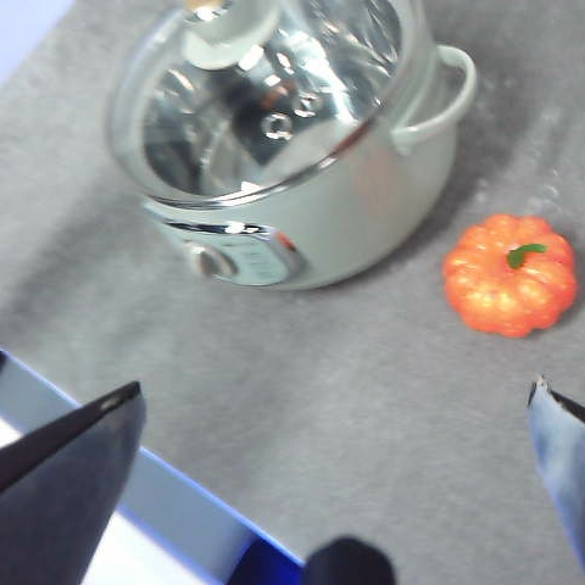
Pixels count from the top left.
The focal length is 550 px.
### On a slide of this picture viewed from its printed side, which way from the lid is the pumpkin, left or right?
right

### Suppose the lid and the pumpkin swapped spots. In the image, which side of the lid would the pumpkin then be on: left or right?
left

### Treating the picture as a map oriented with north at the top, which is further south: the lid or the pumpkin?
the pumpkin

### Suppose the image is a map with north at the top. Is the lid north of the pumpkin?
yes

